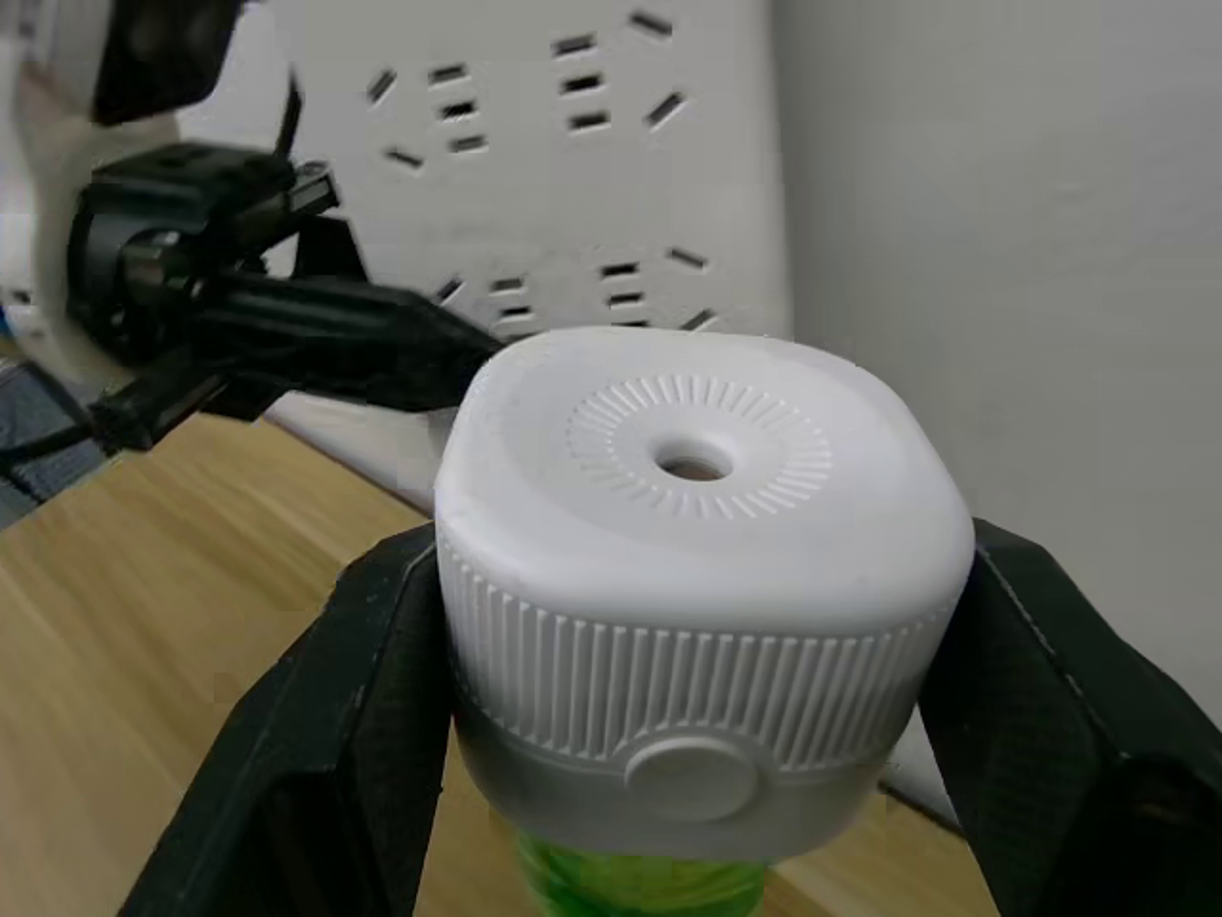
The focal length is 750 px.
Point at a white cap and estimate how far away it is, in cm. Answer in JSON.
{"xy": [707, 533], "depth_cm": 7.1}
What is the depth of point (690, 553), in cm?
6.8
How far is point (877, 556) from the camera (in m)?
0.07
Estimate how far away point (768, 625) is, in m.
0.07
